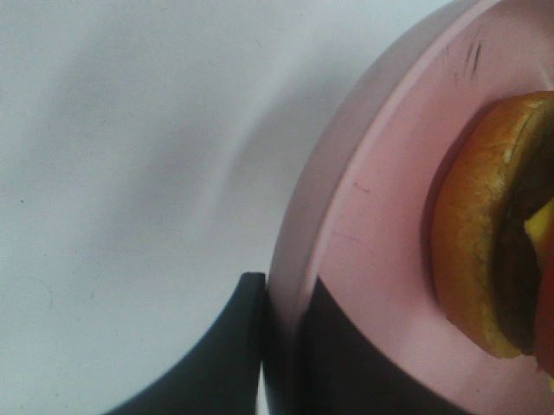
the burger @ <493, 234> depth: 0.136 meters
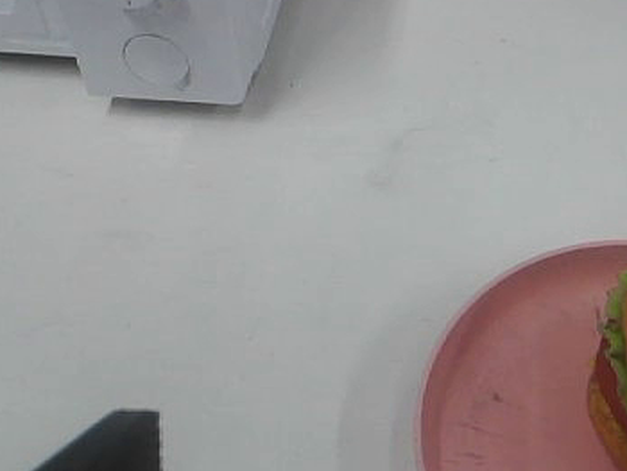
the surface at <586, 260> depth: 0.422 meters
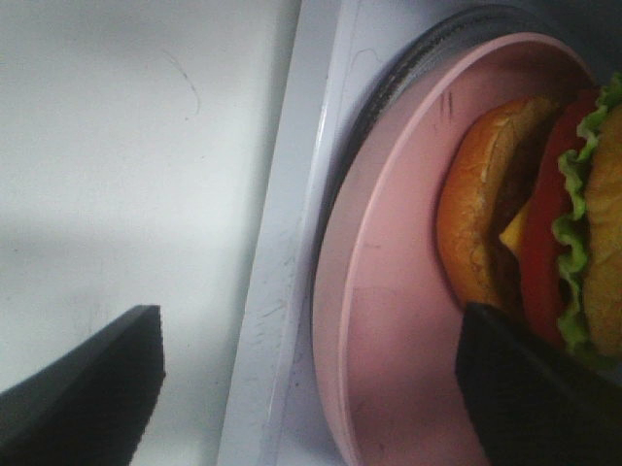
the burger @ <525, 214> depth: 0.169 meters
